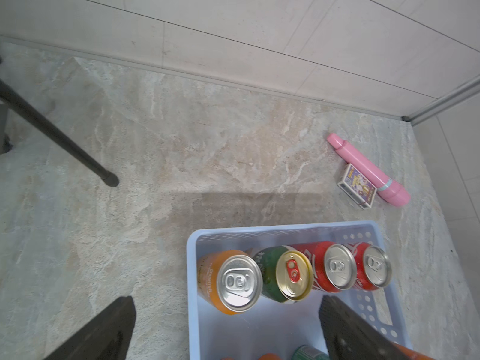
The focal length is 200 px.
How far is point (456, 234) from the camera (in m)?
0.566
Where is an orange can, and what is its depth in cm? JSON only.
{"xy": [229, 278], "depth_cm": 21.3}
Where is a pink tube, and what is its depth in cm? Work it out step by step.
Location: (391, 190)
Endpoints: (327, 138), (406, 203)
Size in pixels = √((406 - 327)² + (203 - 138)²) = 102 px
Physical size ≈ 22.9 cm
Depth = focal length · physical size / size in pixels = 200 · 22.9 / 102 = 44.9 cm
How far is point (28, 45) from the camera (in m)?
0.319
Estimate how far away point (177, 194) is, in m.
0.333
